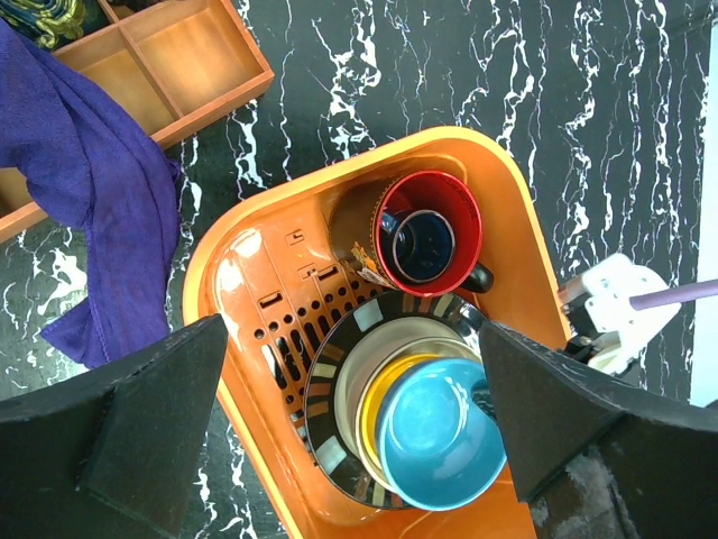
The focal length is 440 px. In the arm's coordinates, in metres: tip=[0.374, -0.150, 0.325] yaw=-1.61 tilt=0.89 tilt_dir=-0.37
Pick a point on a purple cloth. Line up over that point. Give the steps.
Purple cloth: pixel (98, 174)
Going straight down, the gripper lands at: (241, 281)
Gap right in the image ≈ -0.113 m
Gap up in the image ≈ 0.085 m
Image right, in the arm's axes = (cos(yaw), sin(yaw)) = (cos(-1.61), sin(-1.61)) = (-0.039, -0.999)
Image up, in the arm's axes = (-sin(yaw), cos(yaw)) = (0.999, -0.039)
Move = gap right × image right + gap up × image up = -0.113 × (-0.039, -0.999) + 0.085 × (0.999, -0.039) = (0.089, 0.110) m
Target = tip + move = (0.374, -0.150) + (0.089, 0.110) = (0.463, -0.040) m
Length of the move = √(0.089² + 0.110²) = 0.141 m
Lined up before the move (within 0.02 m)? 0.141 ≥ 0.02, so no
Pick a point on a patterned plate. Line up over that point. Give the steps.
Patterned plate: pixel (340, 465)
Going straight down, the gripper lands at: (241, 281)
Gap right in the image ≈ 0.086 m
Gap up in the image ≈ -0.174 m
Image right, in the arm's axes = (cos(yaw), sin(yaw)) = (cos(-1.61), sin(-1.61)) = (-0.039, -0.999)
Image up, in the arm's axes = (-sin(yaw), cos(yaw)) = (0.999, -0.039)
Move = gap right × image right + gap up × image up = 0.086 × (-0.039, -0.999) + (-0.174) × (0.999, -0.039) = (-0.177, -0.079) m
Target = tip + move = (0.374, -0.150) + (-0.177, -0.079) = (0.197, -0.229) m
Length of the move = √((-0.177)² + (-0.079)²) = 0.194 m
Lined up before the move (within 0.02 m)? 0.194 ≥ 0.02, so no
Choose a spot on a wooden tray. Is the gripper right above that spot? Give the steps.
Wooden tray: pixel (181, 62)
Going straight down, the gripper lands at: (241, 281)
Gap right in the image ≈ -0.054 m
Gap up in the image ≈ 0.202 m
Image right, in the arm's axes = (cos(yaw), sin(yaw)) = (cos(-1.61), sin(-1.61)) = (-0.039, -0.999)
Image up, in the arm's axes = (-sin(yaw), cos(yaw)) = (0.999, -0.039)
Move = gap right × image right + gap up × image up = -0.054 × (-0.039, -0.999) + 0.202 × (0.999, -0.039) = (0.204, 0.046) m
Target = tip + move = (0.374, -0.150) + (0.204, 0.046) = (0.578, -0.104) m
Length of the move = √(0.204² + 0.046²) = 0.209 m
Lined up (within 0.02 m)? 0.209 ≥ 0.02, so no
